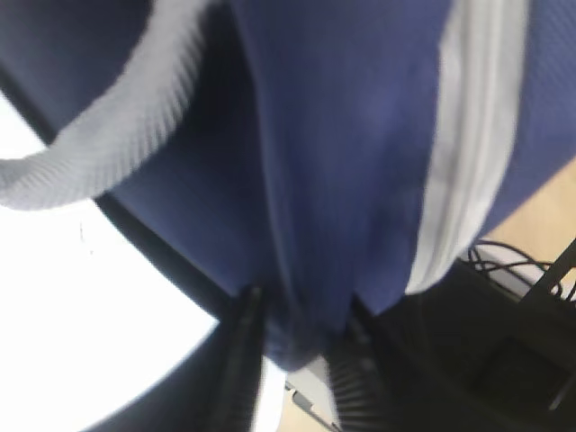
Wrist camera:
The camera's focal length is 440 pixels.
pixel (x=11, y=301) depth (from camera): 26.7 cm
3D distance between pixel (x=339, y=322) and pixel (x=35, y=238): 23.5 cm
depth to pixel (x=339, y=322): 9.8 cm
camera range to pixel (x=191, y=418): 6.3 cm
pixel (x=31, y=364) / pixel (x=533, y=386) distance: 41.0 cm
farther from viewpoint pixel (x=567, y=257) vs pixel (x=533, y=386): pixel (x=567, y=257)
